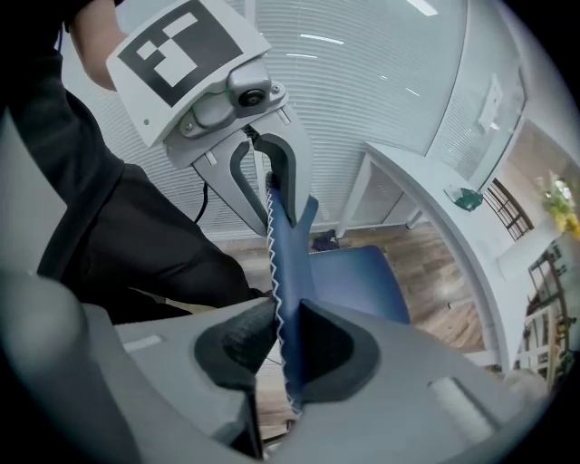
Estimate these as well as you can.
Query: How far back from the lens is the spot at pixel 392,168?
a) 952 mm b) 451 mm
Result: b) 451 mm
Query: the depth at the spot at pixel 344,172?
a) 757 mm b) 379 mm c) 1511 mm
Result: a) 757 mm
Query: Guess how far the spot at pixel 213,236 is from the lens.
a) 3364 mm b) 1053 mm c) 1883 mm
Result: b) 1053 mm
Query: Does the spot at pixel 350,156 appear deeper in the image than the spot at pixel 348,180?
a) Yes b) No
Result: b) No
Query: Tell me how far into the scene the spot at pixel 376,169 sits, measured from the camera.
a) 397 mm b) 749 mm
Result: b) 749 mm
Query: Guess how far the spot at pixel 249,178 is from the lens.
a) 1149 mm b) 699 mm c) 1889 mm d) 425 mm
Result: b) 699 mm
